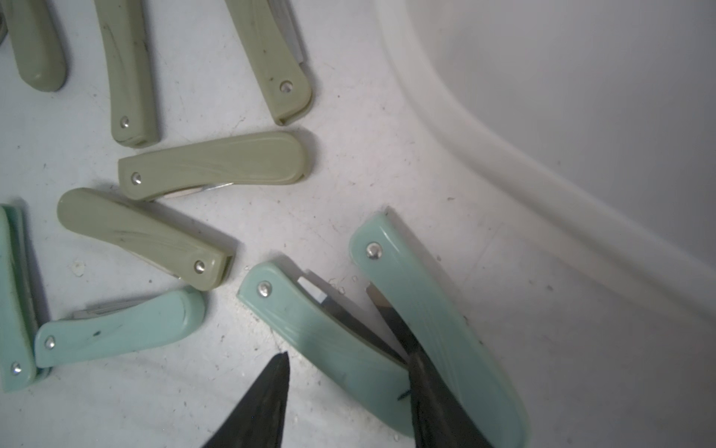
Exercise: find the lateral displacement from the fingertips to the pale mint fruit knife near (x=115, y=329). (Unit: centimeters) A rough figure will do.
=> Left 11 centimetres
Along the approach axis only, how far from the fingertips to the pale mint fruit knife near (x=115, y=329)? (Unit: centimeters) A rough figure will do.
=> 2 centimetres
